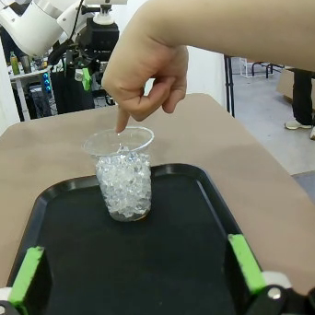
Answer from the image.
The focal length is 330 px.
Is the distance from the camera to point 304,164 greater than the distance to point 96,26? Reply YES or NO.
YES
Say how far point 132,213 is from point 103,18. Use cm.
~35.5 cm
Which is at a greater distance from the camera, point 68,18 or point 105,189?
point 68,18
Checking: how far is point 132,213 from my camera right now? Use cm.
~42.4 cm
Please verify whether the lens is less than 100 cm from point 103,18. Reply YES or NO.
YES
